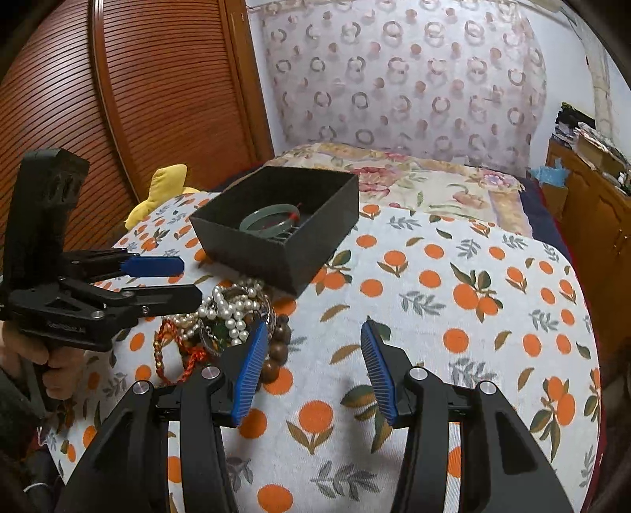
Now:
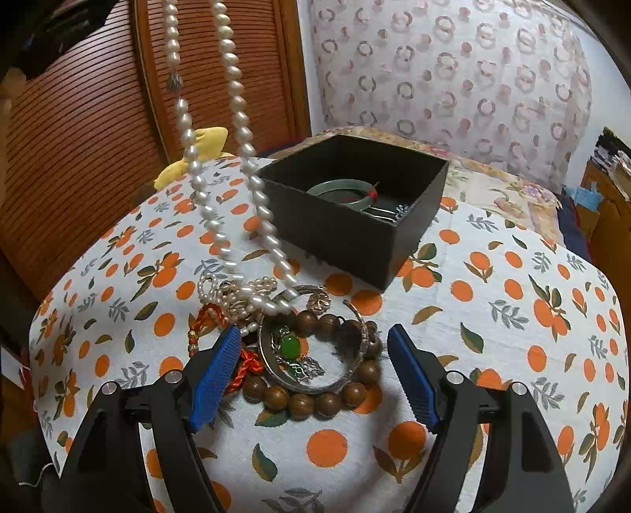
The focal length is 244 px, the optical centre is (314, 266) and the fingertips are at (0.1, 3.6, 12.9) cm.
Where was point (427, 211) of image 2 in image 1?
[334, 224]
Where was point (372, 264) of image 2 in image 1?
[281, 276]
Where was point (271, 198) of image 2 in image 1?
[206, 234]
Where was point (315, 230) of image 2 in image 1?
[239, 254]
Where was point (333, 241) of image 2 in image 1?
[252, 261]
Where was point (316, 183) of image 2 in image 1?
[251, 212]
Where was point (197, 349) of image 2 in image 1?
[160, 356]
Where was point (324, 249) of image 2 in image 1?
[250, 269]
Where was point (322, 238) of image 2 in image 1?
[246, 261]
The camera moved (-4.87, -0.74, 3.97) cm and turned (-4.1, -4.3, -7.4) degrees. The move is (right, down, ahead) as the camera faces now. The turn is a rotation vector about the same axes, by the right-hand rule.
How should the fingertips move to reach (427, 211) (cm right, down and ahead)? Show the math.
In image 1: (334, 224)
Lens distortion: too large to triangulate
Depth by eye ~ 17.2 cm
Right of the camera ~ 8.8 cm
Down from the camera ~ -4.3 cm
Offset = (right, down, depth) - fingertips = (8.8, -4.3, 17.2) - (0.1, 3.6, 12.9) = (8.7, -7.9, 4.3) cm
Between the fingers? no
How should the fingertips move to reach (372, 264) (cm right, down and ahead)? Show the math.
In image 1: (281, 276)
Lens distortion: small
With the camera's turn undone = (281, 276) rotated by (4.1, 4.3, 7.4) degrees = (300, 255)
Parallax in x = 300 - 372 = -72 px
Pixels from centre = 300 - 314 = -14 px
Depth = (focal length * move right - pixels from centre * move ahead) / parallax = (244 * (-4.87) - (-14) * 3.97) / (-72) = (-1188.28 - (-55.58)) / (-72) = -1132.7 / (-72) = 15.7 cm
Right of the camera = (x - centre x) * depth / focal length = (372 - 314) * 15.7 / 244 = 3.7 cm
Down from the camera = (y - centre y) * depth / focal length = (264 - 266) * 15.7 / 244 = -0.1 cm
Offset = (right, down, depth) - fingertips = (3.7, -0.1, 15.7) - (0.1, 3.6, 12.9) = (3.6, -3.7, 2.8) cm
Between the fingers? no
